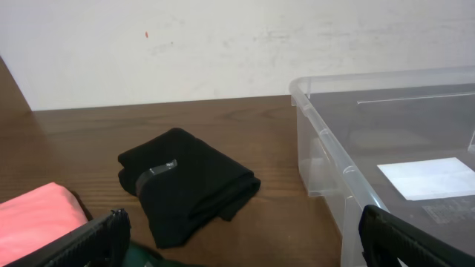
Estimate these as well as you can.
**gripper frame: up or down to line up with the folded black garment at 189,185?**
down

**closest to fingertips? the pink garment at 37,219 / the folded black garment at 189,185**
folded black garment

